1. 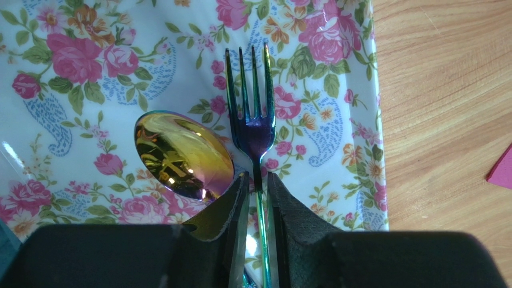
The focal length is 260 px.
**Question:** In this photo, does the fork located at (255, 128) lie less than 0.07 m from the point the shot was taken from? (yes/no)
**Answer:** No.

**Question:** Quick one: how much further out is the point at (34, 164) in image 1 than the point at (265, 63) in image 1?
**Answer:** 0.020 m.

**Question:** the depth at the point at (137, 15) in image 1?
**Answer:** 0.117 m.

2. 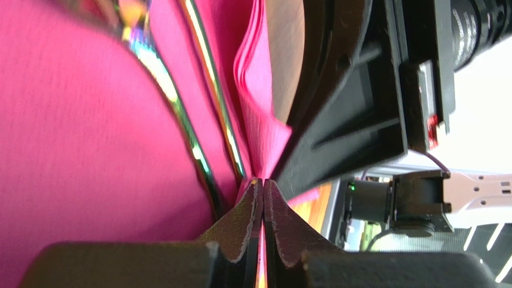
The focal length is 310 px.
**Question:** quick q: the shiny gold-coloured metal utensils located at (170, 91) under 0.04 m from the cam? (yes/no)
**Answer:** No.

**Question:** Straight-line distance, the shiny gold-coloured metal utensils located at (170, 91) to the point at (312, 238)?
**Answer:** 0.058 m.

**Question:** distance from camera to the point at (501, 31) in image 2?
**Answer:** 0.174 m.

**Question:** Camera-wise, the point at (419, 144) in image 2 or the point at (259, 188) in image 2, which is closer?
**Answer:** The point at (259, 188) in image 2.

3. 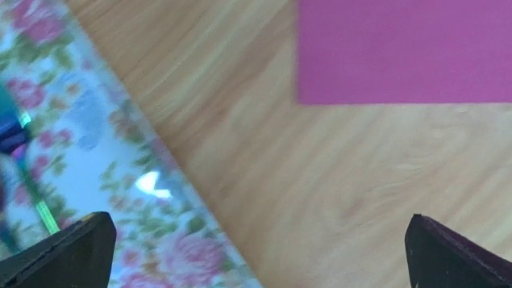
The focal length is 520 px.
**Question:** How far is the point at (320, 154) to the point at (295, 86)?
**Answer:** 0.039 m.

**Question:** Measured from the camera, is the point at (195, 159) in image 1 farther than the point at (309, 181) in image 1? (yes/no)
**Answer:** No.

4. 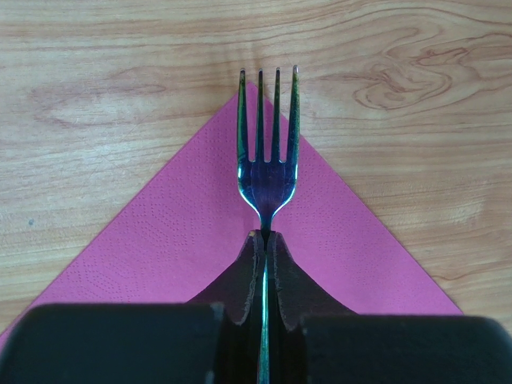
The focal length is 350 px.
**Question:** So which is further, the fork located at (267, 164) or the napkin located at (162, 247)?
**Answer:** The napkin.

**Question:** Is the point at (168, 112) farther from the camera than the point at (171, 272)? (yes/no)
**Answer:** No.

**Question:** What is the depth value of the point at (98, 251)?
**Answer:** 0.163 m.

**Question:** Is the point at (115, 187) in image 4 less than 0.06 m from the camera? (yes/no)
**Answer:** No.

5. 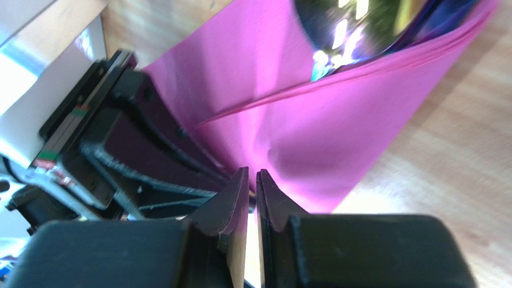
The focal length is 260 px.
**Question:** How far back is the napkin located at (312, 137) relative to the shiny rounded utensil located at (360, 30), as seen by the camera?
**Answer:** 0.038 m.

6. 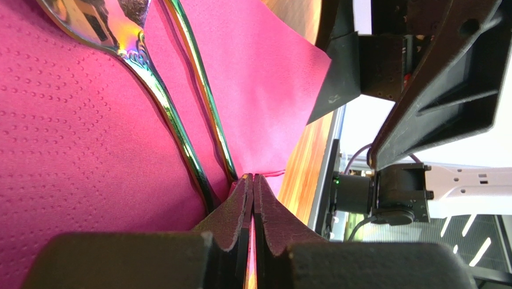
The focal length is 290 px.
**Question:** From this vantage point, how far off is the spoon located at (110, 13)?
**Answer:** 0.066 m.

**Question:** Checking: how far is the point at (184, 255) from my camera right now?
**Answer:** 0.032 m.

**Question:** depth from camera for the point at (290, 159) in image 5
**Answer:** 0.149 m.

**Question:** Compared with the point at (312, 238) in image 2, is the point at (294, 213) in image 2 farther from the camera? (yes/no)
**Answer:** Yes.

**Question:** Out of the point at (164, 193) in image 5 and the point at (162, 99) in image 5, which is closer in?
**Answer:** The point at (162, 99) in image 5.

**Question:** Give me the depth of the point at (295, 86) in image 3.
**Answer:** 0.276 m.

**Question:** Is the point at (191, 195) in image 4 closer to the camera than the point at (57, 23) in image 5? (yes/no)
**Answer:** No.

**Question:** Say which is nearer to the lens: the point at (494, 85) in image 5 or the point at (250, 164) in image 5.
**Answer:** The point at (494, 85) in image 5.

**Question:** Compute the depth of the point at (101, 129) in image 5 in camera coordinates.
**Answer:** 0.108 m.

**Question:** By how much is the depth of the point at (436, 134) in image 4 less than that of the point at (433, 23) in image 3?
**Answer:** 0.110 m.

